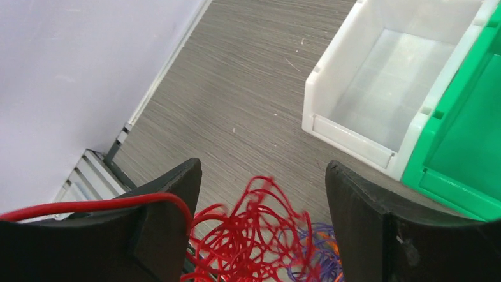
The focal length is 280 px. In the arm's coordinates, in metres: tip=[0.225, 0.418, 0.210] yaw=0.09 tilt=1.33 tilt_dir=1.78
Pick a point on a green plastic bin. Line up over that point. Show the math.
Green plastic bin: at (484, 135)
Going straight down, the gripper lands at: (343, 212)
Gap right in the picture ~ 0.146 m
Gap up in the picture ~ 0.061 m
Picture right, in the arm's axes = (cos(yaw), sin(yaw)) = (cos(0.09), sin(0.09)) = (0.996, 0.090)
Picture up, in the arm's axes = (-sin(yaw), cos(yaw)) = (-0.090, 0.996)
Move = gap right * picture right + gap up * picture up = 0.146 * (0.996, 0.090) + 0.061 * (-0.090, 0.996) = (0.140, 0.074) m
Target = tip + move = (0.225, 0.418) + (0.140, 0.074) = (0.365, 0.492) m
Length of the move = sqrt(0.140**2 + 0.074**2) = 0.158 m
Lined up before moving (within 0.02 m)? 0.158 >= 0.02, so no
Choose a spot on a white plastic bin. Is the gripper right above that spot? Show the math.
White plastic bin: at (357, 135)
Going straight down, the gripper lands at: (343, 212)
Gap right in the picture ~ 0.032 m
Gap up in the picture ~ 0.068 m
Picture right, in the arm's axes = (cos(yaw), sin(yaw)) = (cos(0.09), sin(0.09)) = (0.996, 0.090)
Picture up, in the arm's axes = (-sin(yaw), cos(yaw)) = (-0.090, 0.996)
Move = gap right * picture right + gap up * picture up = 0.032 * (0.996, 0.090) + 0.068 * (-0.090, 0.996) = (0.026, 0.071) m
Target = tip + move = (0.225, 0.418) + (0.026, 0.071) = (0.251, 0.489) m
Length of the move = sqrt(0.026**2 + 0.071**2) = 0.076 m
Lined up (within 0.02 m)? 0.076 >= 0.02, so no
